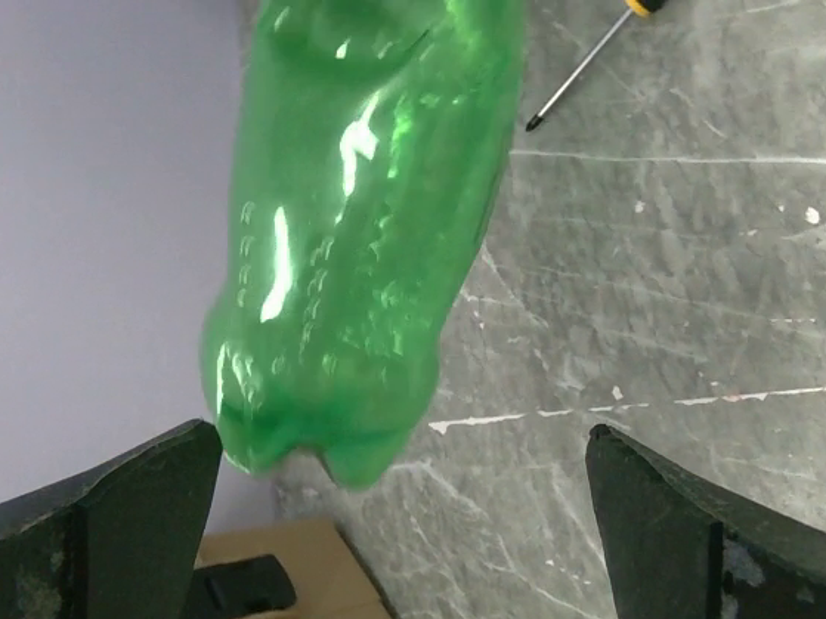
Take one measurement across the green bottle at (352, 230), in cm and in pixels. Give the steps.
True span: about 5.8 cm
Endpoints: (230, 211), (477, 251)
Span in pixels = sqrt((477 - 230)^2 + (251 - 211)^2) = 250 px
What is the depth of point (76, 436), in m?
0.61
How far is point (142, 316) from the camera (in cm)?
65.9
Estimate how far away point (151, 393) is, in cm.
65.6
